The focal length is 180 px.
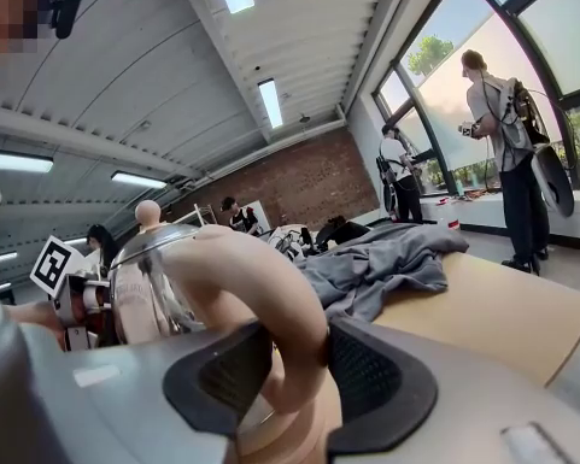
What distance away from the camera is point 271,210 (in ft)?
13.499

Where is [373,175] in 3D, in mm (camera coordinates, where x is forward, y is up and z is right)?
(3752, 1286, 1869)

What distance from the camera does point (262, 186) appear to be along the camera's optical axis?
13.401ft

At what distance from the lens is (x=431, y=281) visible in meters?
0.239

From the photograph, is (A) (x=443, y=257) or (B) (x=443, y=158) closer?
(A) (x=443, y=257)

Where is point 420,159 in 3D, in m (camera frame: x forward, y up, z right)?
(2.494, 1.219, 2.165)

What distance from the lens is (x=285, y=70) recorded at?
2.040 meters

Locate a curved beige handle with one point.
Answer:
(267,289)

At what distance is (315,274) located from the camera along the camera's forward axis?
0.406 m

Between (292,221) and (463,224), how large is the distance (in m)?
3.209

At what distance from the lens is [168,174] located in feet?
10.972

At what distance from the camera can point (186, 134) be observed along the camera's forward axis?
2599 millimetres

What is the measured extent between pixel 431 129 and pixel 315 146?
255.3cm

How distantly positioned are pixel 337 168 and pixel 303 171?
31.43 inches

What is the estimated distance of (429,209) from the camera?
84.51 inches

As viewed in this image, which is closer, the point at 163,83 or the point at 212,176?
the point at 163,83

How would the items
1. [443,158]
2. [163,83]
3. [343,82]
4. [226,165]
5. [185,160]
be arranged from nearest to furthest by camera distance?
[163,83]
[443,158]
[343,82]
[185,160]
[226,165]

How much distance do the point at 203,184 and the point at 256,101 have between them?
2.418 m
